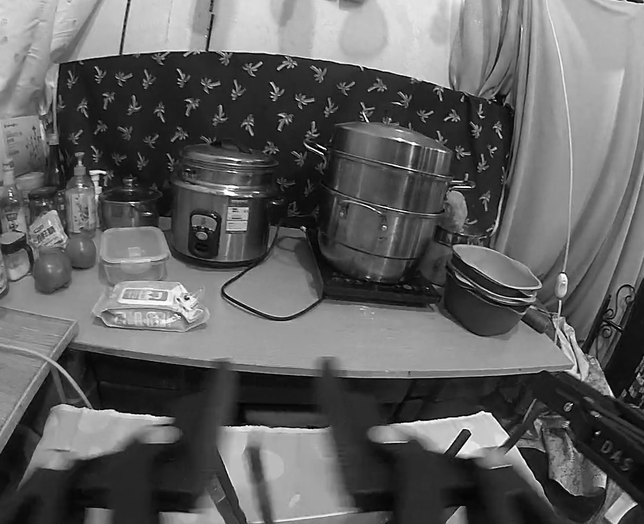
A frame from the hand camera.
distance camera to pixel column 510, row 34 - 857 mm
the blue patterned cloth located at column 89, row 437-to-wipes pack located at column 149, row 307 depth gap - 204 mm
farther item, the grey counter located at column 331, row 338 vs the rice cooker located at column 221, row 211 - The rice cooker
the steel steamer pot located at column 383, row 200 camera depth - 698 mm
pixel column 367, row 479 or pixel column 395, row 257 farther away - Pixel column 395, row 257
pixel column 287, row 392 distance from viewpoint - 676 mm
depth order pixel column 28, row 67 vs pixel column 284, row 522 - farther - Pixel column 28, row 67
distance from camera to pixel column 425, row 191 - 707 mm
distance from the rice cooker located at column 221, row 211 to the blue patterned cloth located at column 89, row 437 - 516 mm
